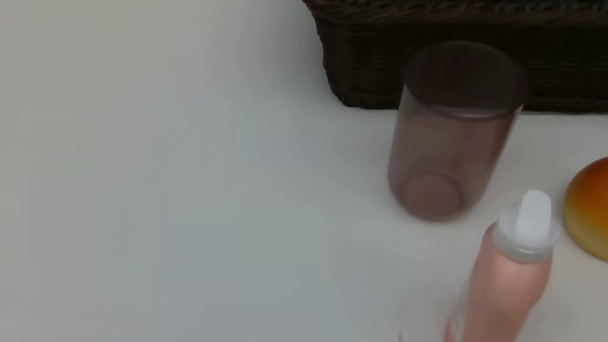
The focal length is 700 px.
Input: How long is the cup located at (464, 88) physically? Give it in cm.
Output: 11.1
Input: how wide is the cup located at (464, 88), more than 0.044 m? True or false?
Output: True
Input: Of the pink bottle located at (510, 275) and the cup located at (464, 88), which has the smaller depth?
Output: pink bottle
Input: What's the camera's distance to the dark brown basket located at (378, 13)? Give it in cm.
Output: 45.1
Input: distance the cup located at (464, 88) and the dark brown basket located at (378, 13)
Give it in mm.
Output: 87
